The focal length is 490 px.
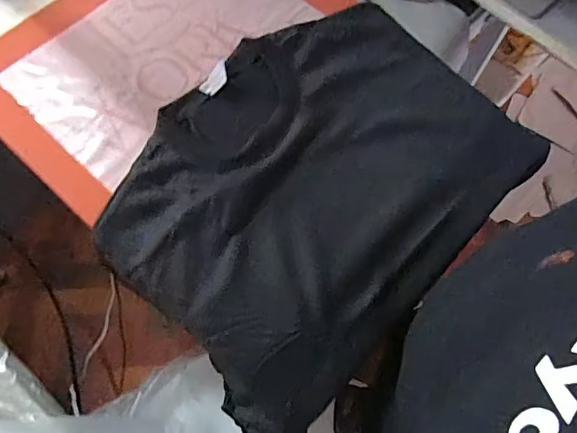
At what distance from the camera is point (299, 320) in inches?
18.14

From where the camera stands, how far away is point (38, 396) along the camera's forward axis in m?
0.564

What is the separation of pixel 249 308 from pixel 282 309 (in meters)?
0.031

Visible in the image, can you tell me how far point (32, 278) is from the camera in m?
1.339

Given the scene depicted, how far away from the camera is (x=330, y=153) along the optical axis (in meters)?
0.523

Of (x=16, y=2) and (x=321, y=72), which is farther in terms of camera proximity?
(x=16, y=2)

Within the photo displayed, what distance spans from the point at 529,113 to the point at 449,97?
132.2cm

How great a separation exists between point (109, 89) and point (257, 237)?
0.242 metres

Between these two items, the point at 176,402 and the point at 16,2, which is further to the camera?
the point at 176,402

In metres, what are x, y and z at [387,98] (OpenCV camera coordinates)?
(0.114, -0.135, 0.554)

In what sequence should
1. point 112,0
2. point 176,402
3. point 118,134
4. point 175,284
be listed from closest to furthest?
point 175,284
point 118,134
point 112,0
point 176,402

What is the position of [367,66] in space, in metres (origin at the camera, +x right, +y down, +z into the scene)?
(0.093, -0.173, 0.560)

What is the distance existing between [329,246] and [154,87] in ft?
0.870

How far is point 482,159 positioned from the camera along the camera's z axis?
53.3 centimetres

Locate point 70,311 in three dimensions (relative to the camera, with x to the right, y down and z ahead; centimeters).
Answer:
(-58.5, 25.6, 134.8)

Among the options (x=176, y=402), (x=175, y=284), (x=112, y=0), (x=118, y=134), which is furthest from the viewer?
(x=176, y=402)

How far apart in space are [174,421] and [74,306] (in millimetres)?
653

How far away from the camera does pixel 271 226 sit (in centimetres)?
48.7

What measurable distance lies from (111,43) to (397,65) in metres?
0.332

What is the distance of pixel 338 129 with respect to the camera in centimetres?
53.3

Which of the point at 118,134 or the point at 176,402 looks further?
the point at 176,402

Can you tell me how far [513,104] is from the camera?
1.689m

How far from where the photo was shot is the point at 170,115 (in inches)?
20.83
